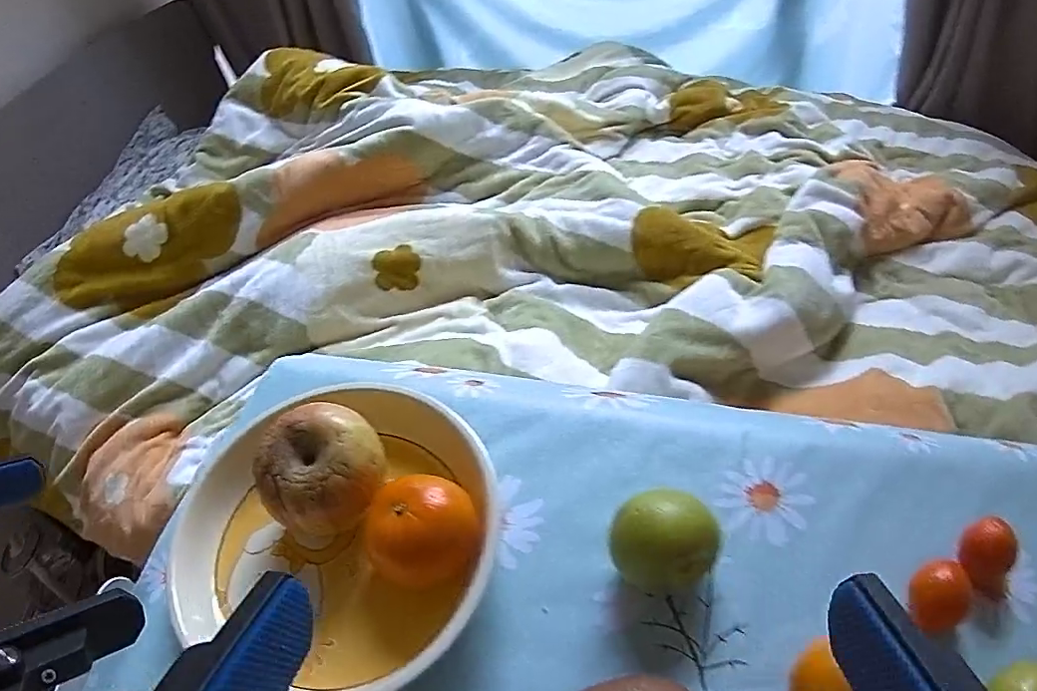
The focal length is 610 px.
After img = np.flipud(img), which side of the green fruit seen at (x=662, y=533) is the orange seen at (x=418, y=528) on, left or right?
left
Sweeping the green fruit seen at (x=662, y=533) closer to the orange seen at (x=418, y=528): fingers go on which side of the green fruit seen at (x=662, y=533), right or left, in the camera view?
right
